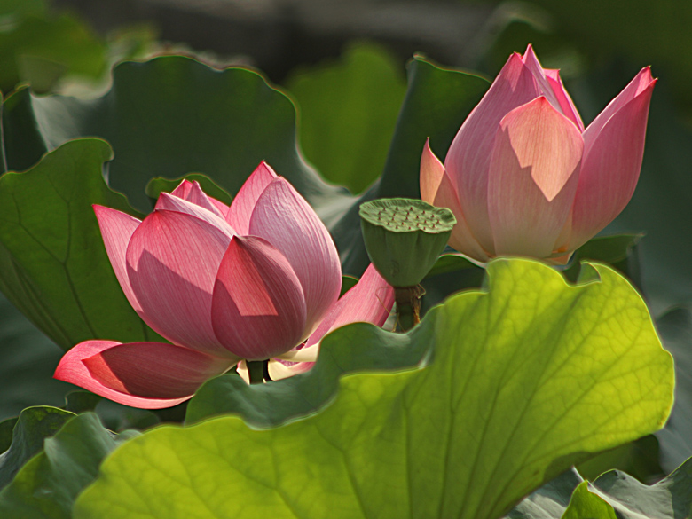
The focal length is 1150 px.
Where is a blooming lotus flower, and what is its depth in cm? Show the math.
Position in the image: (219, 290)
Edge pixels: (57, 367), (336, 250)
Size in the image = √((336 - 57)² + (367 - 250)²) = 303 px
Real size ≈ 17.2 cm
Distance from the camera = focal length · real size / size in the image = 1150 · 17.2 / 303 = 65.3 cm
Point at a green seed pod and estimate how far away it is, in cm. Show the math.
Position in the image: (404, 238)
Edge pixels: (362, 223), (442, 251)
Size in the image = √((442 - 362)² + (251 - 223)²) = 85 px
Real size ≈ 4.7 cm
Distance from the camera = focal length · real size / size in the image = 1150 · 4.7 / 85 = 63.6 cm
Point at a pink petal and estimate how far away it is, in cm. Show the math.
Position in the image: (483, 140)
Edge pixels: (475, 238), (515, 53)
Size in the image = √((515 - 475)² + (238 - 53)²) = 189 px
Real size ≈ 11.5 cm
Distance from the camera = focal length · real size / size in the image = 1150 · 11.5 / 189 = 70.0 cm
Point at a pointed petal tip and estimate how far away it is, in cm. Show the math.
Position in the image: (139, 372)
Edge pixels: (58, 366), (231, 365)
Size in the image = √((231 - 58)² + (366 - 365)²) = 173 px
Real size ≈ 10.1 cm
Distance from the camera = focal length · real size / size in the image = 1150 · 10.1 / 173 = 67.1 cm
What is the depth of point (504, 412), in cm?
59.7
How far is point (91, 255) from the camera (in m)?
0.903
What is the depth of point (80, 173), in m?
0.867
